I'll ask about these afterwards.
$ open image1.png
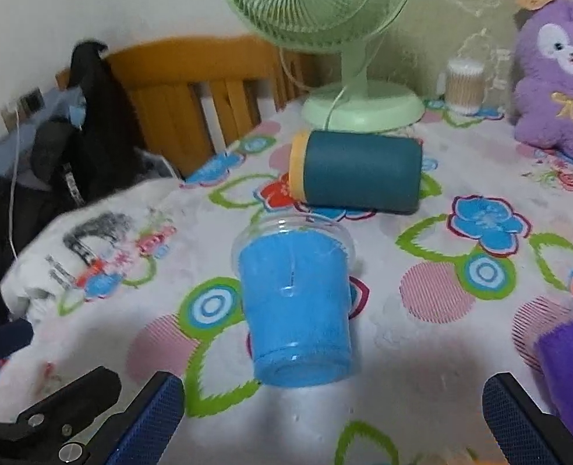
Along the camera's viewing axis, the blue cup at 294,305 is 6.9 in out.
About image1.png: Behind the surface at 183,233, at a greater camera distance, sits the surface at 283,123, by 6.2 in.
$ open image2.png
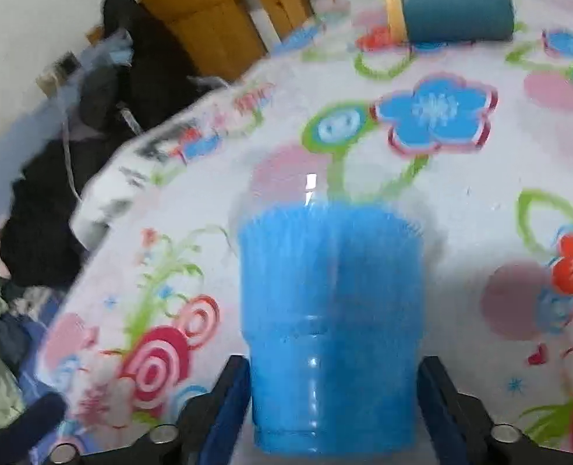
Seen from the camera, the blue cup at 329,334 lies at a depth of 3.5 in.
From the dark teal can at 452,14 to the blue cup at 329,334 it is 11.2 in.
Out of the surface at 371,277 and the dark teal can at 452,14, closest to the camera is the surface at 371,277.
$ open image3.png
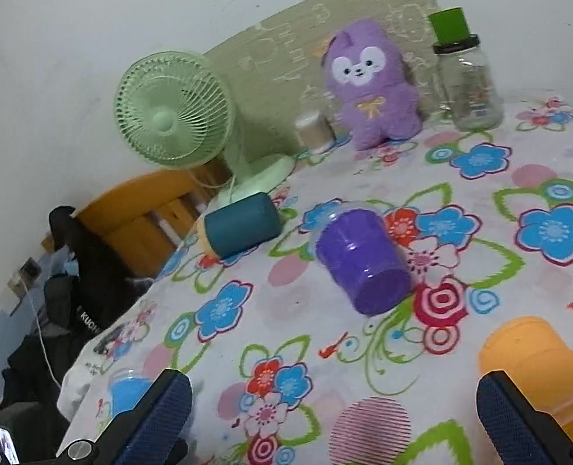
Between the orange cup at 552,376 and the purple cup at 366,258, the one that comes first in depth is the orange cup.
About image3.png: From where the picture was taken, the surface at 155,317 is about 19.4 in away.
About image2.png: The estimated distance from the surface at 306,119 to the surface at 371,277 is 7.6 in.
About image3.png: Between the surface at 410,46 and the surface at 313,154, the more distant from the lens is the surface at 313,154.
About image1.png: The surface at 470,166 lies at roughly 13.5 in from the camera.
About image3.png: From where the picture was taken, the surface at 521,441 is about 2.6 in away.
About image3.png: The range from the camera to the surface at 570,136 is 13.7 in.
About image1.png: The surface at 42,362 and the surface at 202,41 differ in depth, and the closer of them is the surface at 42,362.
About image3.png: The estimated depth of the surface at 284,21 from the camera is 23.2 in.
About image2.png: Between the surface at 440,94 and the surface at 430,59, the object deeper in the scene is the surface at 430,59.
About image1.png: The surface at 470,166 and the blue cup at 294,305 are 10.9 in apart.
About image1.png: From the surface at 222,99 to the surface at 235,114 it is 1.7 in.
